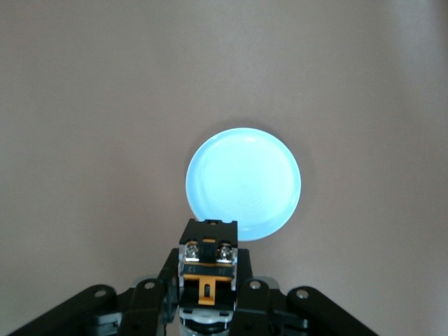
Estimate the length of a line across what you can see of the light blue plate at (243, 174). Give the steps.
Actual size ≈ 18.4 cm
Opposite edges: (194, 156), (294, 208)
Size in pixels = sqrt((294 - 194)^2 + (208 - 156)^2) = 113 px
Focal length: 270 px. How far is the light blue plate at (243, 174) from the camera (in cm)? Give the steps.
Distance = focal length * actual size / size in pixels = 270 * 18.4 / 113 = 44.0 cm
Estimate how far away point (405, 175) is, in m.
0.444
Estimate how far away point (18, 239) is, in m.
0.488
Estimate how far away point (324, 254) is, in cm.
46.9
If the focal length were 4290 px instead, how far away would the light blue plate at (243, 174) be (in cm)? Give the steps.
Distance = focal length * actual size / size in pixels = 4290 * 18.4 / 113 = 698.5 cm
